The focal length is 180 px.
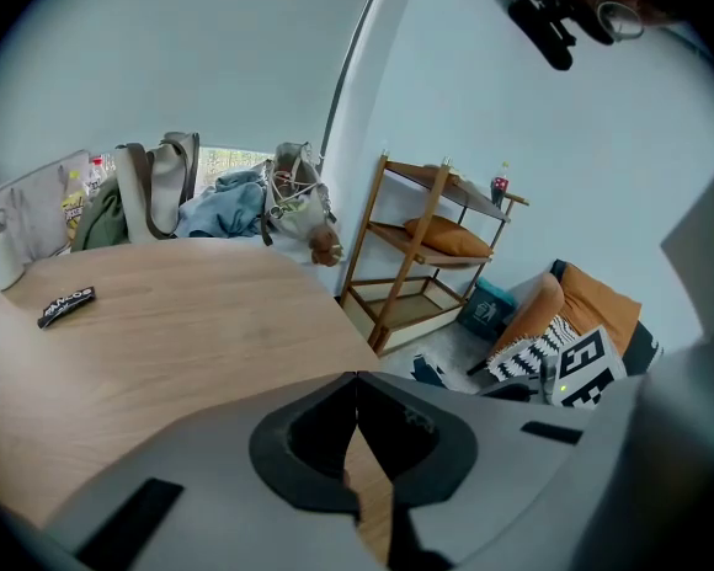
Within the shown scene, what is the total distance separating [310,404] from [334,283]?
2.384ft

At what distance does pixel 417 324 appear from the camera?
72.6cm

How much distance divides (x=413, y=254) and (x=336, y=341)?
1.187 ft

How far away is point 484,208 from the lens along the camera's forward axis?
66.0 centimetres

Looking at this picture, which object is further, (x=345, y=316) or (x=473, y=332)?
(x=473, y=332)

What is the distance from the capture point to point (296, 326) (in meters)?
0.187

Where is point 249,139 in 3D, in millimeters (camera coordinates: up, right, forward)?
(478, -350, 465)

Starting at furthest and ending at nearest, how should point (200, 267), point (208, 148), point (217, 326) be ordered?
1. point (208, 148)
2. point (200, 267)
3. point (217, 326)

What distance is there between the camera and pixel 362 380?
0.090 metres

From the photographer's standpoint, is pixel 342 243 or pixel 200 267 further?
pixel 342 243

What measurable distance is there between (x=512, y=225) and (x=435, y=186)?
3.366ft

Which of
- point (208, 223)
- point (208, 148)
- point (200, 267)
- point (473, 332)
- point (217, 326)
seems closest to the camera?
point (217, 326)

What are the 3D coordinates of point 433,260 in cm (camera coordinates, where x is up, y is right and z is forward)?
(7.2, 21.8, 50.7)

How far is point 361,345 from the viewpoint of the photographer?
19.0cm

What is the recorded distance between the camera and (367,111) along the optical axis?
1.477 ft

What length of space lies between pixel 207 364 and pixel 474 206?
0.967m

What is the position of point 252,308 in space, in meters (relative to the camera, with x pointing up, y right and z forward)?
(-0.025, -0.114, 0.189)

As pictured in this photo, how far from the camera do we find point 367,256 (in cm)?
80.6

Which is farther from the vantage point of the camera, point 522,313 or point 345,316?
point 522,313

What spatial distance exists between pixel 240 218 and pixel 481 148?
1.219m

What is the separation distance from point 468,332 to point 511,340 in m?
0.464

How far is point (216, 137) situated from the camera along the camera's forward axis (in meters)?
0.400

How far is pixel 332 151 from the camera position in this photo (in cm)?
62.6
